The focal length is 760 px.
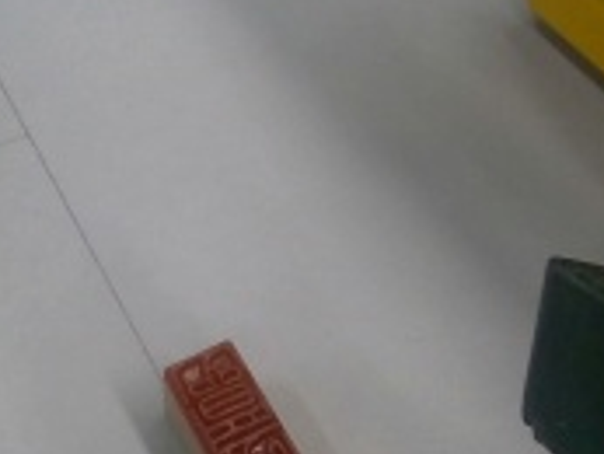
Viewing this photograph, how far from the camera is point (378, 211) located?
20.2 cm

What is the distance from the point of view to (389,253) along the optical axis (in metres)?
0.195

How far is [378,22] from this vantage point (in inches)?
9.68

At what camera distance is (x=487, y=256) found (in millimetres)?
199

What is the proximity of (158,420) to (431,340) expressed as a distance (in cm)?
6.6

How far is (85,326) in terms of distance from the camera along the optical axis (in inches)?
6.67

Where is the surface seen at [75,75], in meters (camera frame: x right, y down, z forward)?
(-0.066, -0.044, 0.215)

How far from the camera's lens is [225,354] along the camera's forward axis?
14.6cm

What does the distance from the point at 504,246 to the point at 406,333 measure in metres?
0.038

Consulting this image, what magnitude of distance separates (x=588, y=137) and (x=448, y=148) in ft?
0.132

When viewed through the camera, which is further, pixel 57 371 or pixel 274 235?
pixel 274 235

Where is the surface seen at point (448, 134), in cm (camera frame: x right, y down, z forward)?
(3.9, -2.5, 22.2)

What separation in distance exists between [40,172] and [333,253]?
0.259 ft

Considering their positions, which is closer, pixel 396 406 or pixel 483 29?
pixel 396 406

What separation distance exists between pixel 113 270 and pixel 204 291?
0.023 m

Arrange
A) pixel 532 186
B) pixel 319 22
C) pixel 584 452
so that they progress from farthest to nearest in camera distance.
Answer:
pixel 319 22, pixel 532 186, pixel 584 452

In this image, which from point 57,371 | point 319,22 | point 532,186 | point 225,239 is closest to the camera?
point 57,371

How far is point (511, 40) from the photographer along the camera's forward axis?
249 millimetres

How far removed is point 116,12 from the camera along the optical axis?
23.3cm

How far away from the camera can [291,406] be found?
0.547ft

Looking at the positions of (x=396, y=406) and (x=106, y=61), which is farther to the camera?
(x=106, y=61)

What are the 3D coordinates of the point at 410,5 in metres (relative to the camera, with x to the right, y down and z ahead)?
(0.033, -0.070, 0.253)

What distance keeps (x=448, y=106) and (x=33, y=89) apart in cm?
11.9
